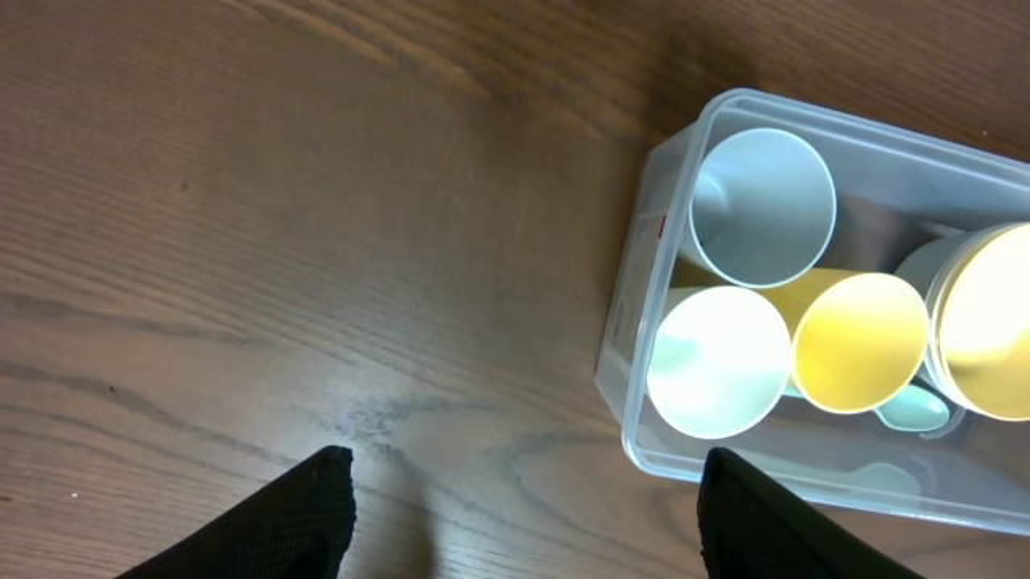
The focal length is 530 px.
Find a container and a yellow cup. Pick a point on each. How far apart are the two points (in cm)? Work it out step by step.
Container: at (924, 187), depth ≈ 30.1 cm
Yellow cup: at (853, 312), depth ≈ 27.7 cm
Gap across the image ≈ 9.2 cm
Depth gap = 30.1 − 27.7 = 2.4 cm
Total distance = √(gap across the image² + depth gap²) = √(9.2² + 2.4²) = 9.5 cm
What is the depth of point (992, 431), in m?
0.395
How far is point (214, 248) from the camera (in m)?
0.304
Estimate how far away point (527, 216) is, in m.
0.327
